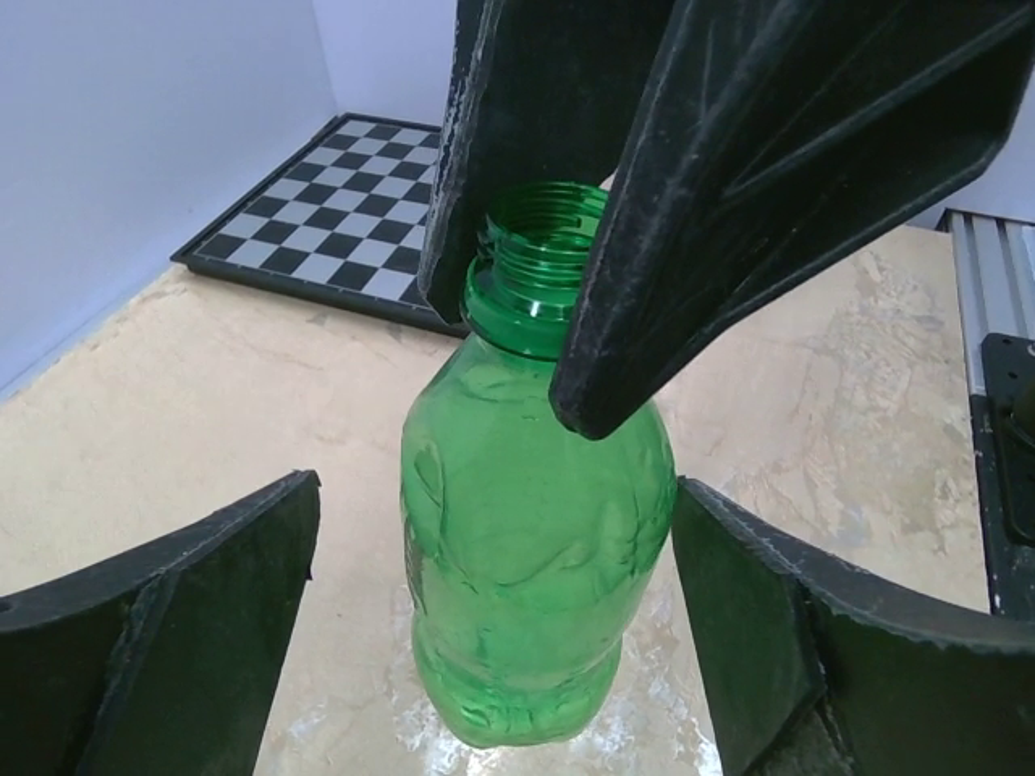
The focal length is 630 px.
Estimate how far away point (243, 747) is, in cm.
11.0
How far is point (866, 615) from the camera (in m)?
0.075
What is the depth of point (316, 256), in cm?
57.4
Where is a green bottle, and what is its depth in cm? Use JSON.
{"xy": [537, 524], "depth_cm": 11.0}
